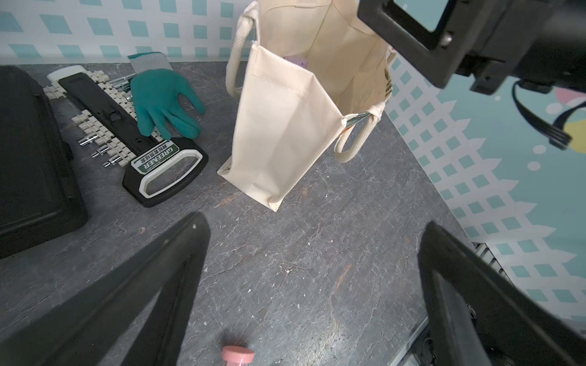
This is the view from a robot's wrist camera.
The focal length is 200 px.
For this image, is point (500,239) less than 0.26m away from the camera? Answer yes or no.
no

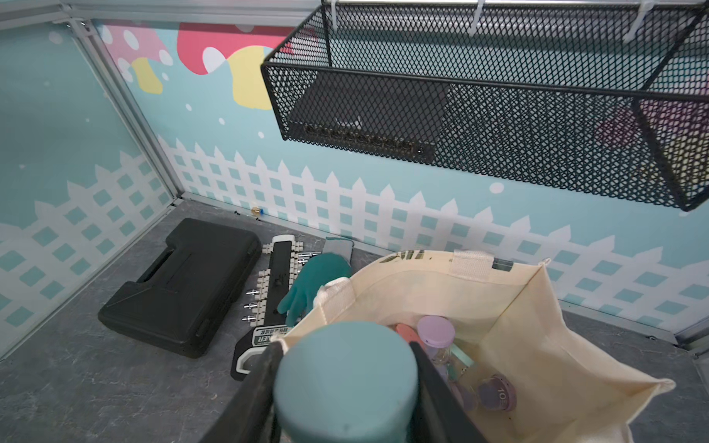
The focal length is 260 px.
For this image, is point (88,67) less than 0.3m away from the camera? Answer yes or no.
no

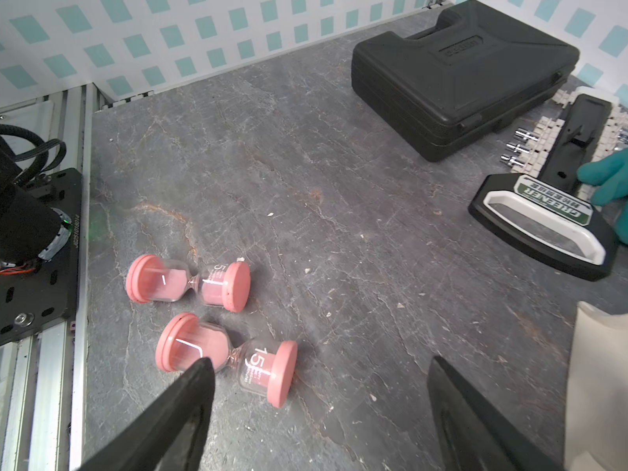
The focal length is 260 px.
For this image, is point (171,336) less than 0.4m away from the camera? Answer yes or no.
yes

